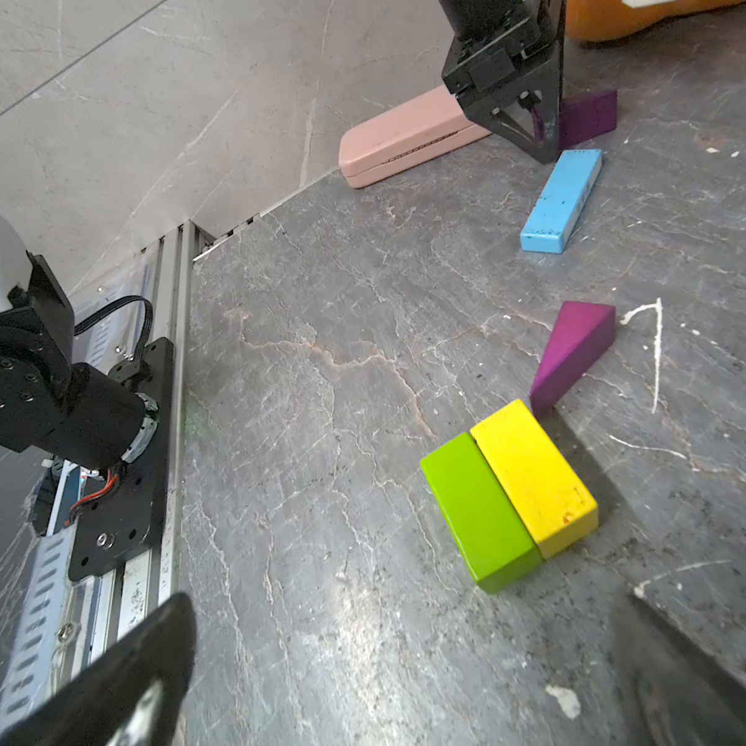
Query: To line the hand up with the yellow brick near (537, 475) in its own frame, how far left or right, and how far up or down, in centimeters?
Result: The gripper should go 5.5 cm right and 3.2 cm down.
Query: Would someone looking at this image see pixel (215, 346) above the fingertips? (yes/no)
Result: Yes.
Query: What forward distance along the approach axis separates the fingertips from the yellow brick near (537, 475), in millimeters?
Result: Roughly 84 mm.
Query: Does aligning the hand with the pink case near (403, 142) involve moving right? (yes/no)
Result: no
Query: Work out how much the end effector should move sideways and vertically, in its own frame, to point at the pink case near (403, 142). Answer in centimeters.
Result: The in-plane displacement from the gripper axis to the pink case near (403, 142) amounts to 1.1 cm left and 9.4 cm up.
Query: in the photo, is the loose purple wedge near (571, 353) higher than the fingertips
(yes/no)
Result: Yes.
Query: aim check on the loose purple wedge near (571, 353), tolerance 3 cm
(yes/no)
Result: no
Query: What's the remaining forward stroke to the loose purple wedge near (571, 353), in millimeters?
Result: 132 mm or so.
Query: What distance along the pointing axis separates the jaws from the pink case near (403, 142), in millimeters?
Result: Roughly 382 mm ahead of the tips.
